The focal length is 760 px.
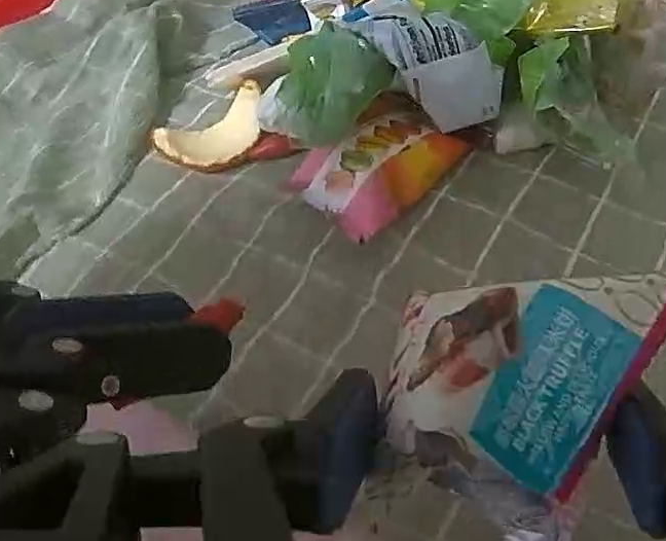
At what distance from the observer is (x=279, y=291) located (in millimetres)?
278

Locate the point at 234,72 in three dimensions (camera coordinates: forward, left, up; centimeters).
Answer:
(34.8, 4.7, 9.0)

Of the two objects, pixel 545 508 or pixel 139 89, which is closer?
pixel 545 508

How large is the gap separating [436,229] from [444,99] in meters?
0.05

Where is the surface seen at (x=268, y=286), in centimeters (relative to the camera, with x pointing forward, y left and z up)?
(28.2, 2.4, -0.6)

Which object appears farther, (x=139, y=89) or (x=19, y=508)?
(x=139, y=89)

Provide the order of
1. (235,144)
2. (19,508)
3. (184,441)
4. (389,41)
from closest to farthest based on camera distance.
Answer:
(19,508) → (184,441) → (389,41) → (235,144)

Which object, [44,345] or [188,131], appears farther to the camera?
[188,131]

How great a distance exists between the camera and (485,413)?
0.12 metres

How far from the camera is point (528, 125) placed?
30.5cm

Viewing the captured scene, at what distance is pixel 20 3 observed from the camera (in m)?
0.52

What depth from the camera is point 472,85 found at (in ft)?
0.94

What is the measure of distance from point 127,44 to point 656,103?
0.29 meters

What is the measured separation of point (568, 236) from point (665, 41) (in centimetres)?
12.0

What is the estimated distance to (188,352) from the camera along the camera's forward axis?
195 millimetres

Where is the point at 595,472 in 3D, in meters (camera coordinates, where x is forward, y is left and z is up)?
(0.196, -0.070, -0.057)

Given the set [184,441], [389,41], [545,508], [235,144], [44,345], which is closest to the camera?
[545,508]

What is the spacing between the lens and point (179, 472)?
0.09 meters

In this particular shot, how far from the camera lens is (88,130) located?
401 mm

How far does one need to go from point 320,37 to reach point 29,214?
0.15 meters

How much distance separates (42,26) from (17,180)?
0.621ft

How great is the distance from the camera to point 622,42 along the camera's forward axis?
0.973ft

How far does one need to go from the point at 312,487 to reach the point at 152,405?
16.8 centimetres
